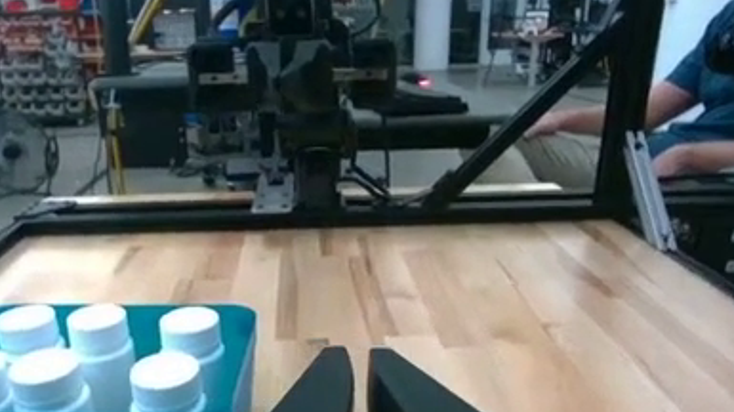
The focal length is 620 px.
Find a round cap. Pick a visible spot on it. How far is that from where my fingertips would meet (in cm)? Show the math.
Where the fingertips would meet: pixel (360, 375), depth ≈ 11.0 cm
Round cap: pixel (168, 388), depth ≈ 30.3 cm
Forward = object depth - fingertip depth = 30.3 - 11.0 = 19.3 cm
Right of the fingertips ≈ -7.6 cm
Down from the fingertips ≈ 4.0 cm
Distance = sqrt(forward^2 + right^2 + down^2) = sqrt(19.3^2 + (-7.6)^2 + 4.0^2) = 21.1 cm
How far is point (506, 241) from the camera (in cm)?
69.8
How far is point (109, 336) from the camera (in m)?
0.371
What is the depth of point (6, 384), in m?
0.326
